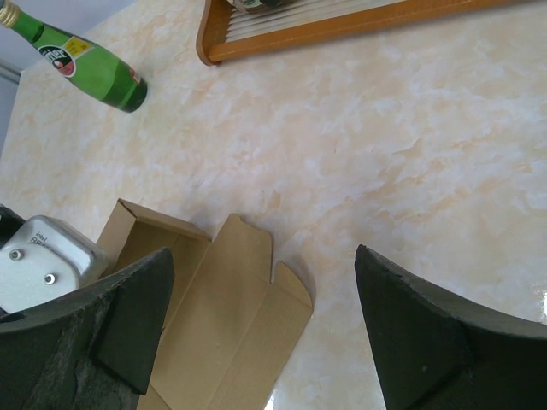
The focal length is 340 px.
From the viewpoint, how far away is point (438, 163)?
28.3 cm

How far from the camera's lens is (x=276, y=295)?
324 mm

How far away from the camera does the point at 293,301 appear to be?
31.5 centimetres

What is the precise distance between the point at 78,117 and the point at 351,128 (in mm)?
514

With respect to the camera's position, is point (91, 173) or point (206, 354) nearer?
point (206, 354)

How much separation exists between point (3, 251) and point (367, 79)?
322mm

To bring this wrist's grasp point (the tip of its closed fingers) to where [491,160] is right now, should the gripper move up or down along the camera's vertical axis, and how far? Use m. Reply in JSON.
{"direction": "up", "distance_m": 0.058}

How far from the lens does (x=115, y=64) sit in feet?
1.52

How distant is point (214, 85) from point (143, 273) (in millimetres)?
382

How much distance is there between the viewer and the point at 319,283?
307 millimetres

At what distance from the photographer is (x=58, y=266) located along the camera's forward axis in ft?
0.55

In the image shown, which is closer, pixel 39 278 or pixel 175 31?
pixel 39 278

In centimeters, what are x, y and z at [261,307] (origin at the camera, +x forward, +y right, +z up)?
(33.0, -1.2, -9.8)

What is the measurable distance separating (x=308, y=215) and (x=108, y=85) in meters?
0.35

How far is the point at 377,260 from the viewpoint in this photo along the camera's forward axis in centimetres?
12.4

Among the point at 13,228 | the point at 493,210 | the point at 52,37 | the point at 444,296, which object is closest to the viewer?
the point at 444,296

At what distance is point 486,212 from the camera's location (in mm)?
257

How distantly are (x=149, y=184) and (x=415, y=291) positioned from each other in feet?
1.39

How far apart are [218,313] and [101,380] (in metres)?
0.28

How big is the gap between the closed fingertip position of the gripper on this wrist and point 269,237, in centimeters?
19.5

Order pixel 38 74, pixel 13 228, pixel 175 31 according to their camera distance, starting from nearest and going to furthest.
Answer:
pixel 13 228, pixel 175 31, pixel 38 74

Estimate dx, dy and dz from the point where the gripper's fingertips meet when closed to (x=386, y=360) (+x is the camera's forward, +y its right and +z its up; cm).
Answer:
(-3.9, 4.1, -3.0)

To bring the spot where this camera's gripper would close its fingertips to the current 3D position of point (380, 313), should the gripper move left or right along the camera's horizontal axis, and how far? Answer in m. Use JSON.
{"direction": "right", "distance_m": 0.041}

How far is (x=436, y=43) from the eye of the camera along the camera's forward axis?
31.0 centimetres

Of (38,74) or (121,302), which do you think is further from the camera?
(38,74)

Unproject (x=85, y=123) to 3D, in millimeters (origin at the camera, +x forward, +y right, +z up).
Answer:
(582, -330, 148)

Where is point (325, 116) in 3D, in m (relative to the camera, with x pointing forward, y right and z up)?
(0.349, 0.054, 0.095)
